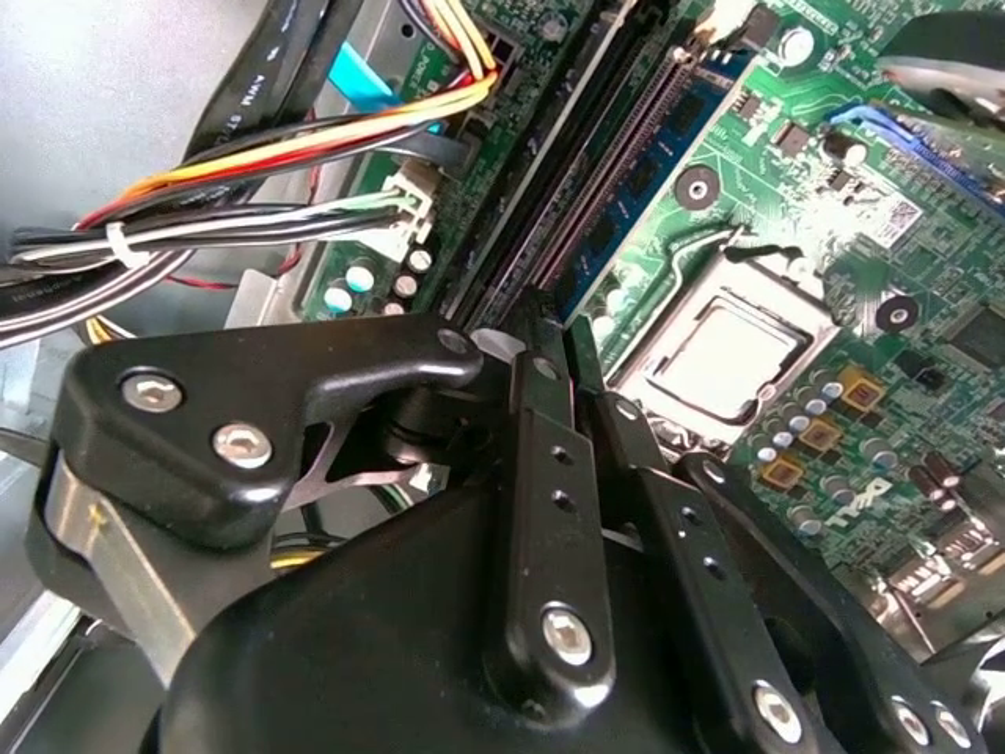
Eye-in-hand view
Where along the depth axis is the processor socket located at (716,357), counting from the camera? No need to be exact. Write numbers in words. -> Nineteen centimetres
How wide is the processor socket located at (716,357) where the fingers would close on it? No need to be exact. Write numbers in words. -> Six centimetres
